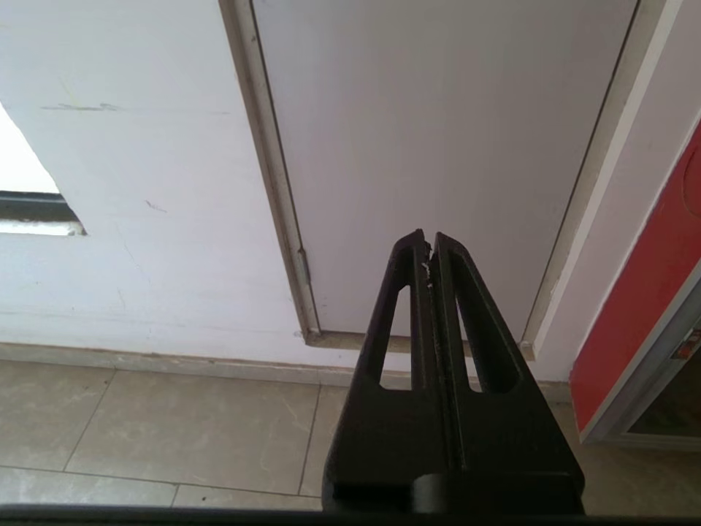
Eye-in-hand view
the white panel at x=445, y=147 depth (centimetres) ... 78.5
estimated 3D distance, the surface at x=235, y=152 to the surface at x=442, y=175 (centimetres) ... 35.4
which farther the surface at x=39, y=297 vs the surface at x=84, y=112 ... surface at x=39, y=297
